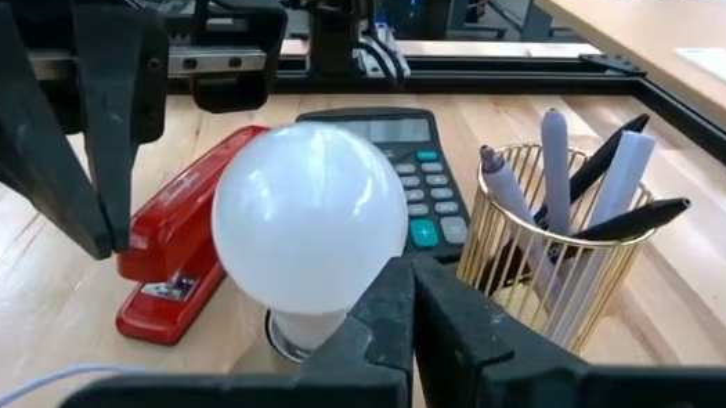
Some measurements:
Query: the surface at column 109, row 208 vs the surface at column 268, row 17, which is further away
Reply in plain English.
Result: Between the surface at column 109, row 208 and the surface at column 268, row 17, the greater distance from the camera belongs to the surface at column 268, row 17.
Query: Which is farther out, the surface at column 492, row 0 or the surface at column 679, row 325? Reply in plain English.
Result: As for the surface at column 492, row 0 and the surface at column 679, row 325, the farther away is the surface at column 492, row 0.
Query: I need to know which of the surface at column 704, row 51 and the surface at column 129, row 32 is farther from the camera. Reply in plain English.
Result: Of the surface at column 704, row 51 and the surface at column 129, row 32, the one sitting further away is the surface at column 704, row 51.
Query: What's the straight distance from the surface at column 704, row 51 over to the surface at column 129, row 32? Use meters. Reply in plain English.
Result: The estimated distance from the surface at column 129, row 32 to the surface at column 704, row 51 is 0.788 m.
